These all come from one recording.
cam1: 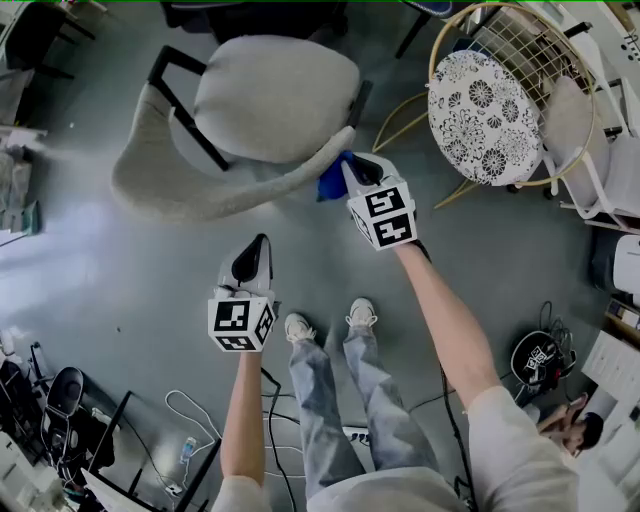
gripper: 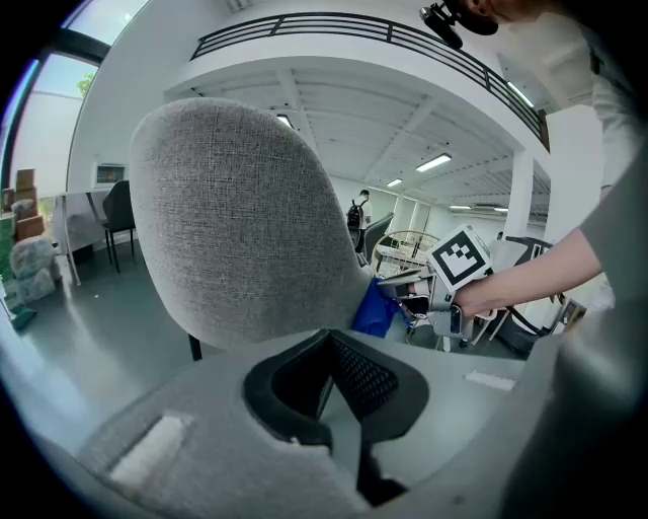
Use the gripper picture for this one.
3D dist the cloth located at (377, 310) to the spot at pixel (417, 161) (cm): 438.3
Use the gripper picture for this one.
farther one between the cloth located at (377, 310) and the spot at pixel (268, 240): cloth located at (377, 310)
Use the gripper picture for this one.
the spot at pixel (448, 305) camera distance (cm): 16.5
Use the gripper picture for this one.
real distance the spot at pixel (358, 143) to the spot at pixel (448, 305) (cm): 409.8
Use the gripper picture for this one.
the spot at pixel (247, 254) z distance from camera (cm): 11.1
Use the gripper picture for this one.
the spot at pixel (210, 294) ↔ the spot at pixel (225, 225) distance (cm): 7.2
